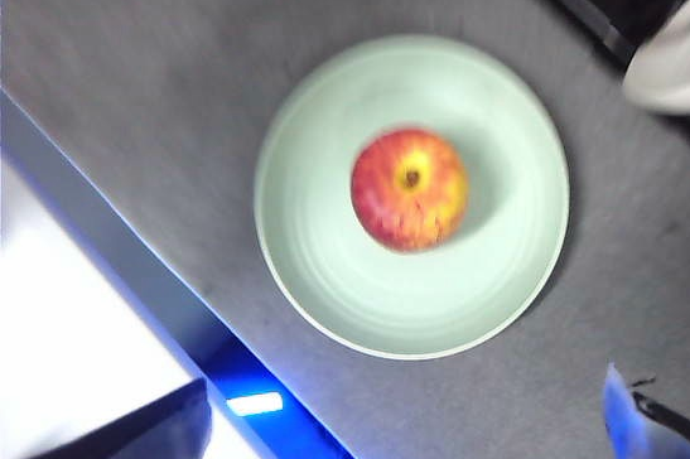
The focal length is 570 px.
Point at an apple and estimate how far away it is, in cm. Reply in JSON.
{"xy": [408, 179], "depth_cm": 32.2}
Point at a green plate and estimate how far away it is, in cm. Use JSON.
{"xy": [433, 303], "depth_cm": 37.7}
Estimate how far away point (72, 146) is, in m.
0.405
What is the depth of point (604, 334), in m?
0.374
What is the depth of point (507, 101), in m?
0.366
